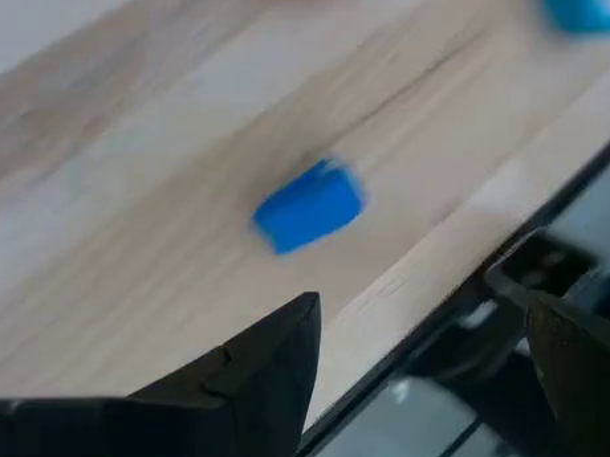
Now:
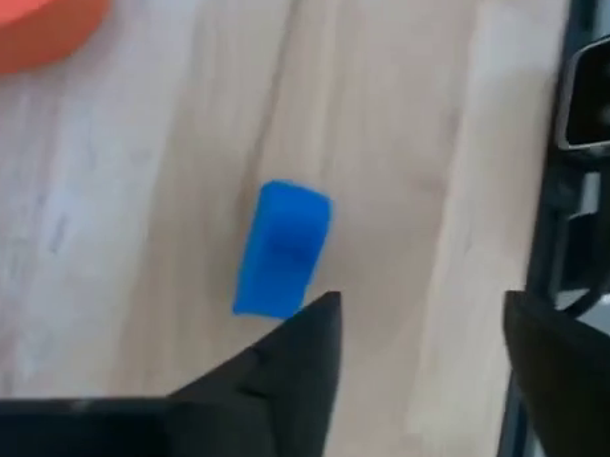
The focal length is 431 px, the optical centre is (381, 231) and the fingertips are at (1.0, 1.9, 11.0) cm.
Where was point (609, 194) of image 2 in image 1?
[492, 321]
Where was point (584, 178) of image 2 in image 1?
[485, 301]
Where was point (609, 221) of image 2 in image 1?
[480, 336]
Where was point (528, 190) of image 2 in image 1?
[450, 284]
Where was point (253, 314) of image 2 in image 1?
[264, 233]
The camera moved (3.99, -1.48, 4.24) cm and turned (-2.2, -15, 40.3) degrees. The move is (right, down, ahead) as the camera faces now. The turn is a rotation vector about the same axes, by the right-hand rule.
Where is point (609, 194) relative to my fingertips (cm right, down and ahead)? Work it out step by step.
In image 1: (492, 321)
Lens distortion: small
With the camera's turn undone = (492, 321) rotated by (2.2, 15, -40.3) degrees = (646, 170)
Disparity in x = 646 − 609 = 37 px
Pixels from centre = 646 − 381 = 265 px
Depth = (focal length × move right − pixels from centre × move ahead) ÷ disparity = (431 × 3.99 − 265 × 4.24) ÷ 37 = (1719.69 − 1123.6) ÷ 37 = 596.09 ÷ 37 = 16.1 cm
Right of the camera = (x − centre x) × depth ÷ focal length = (609 − 381) × 16.1 ÷ 431 = 8.5 cm
Down from the camera = (y − centre y) × depth ÷ focal length = (194 − 231) × 16.1 ÷ 431 = -1.4 cm
Offset = (right, down, depth) − fingertips = (8.5, -1.4, 16.1) − (1.0, 1.9, 11.0) = (7.5, -3.3, 5.1) cm
Between the fingers? no
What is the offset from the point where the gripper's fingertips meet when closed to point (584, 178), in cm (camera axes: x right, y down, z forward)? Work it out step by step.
In image 1: (485, 301)
Lens distortion: small
With the camera's turn undone = (485, 301) rotated by (2.2, 15, -40.3) degrees = (624, 158)
Disparity in x = 624 − 584 = 40 px
Pixels from centre = 624 − 381 = 243 px
Depth = (focal length × move right − pixels from centre × move ahead) ÷ disparity = (431 × 3.99 − 243 × 4.24) ÷ 40 = (1719.69 − 1030.32) ÷ 40 = 689.37 ÷ 40 = 17.2 cm
Right of the camera = (x − centre x) × depth ÷ focal length = (584 − 381) × 17.2 ÷ 431 = 8.1 cm
Down from the camera = (y − centre y) × depth ÷ focal length = (178 − 231) × 17.2 ÷ 431 = -2.1 cm
Offset = (right, down, depth) − fingertips = (8.1, -2.1, 17.2) − (1.0, 1.9, 11.0) = (7.1, -4.0, 6.2) cm
Between the fingers? no
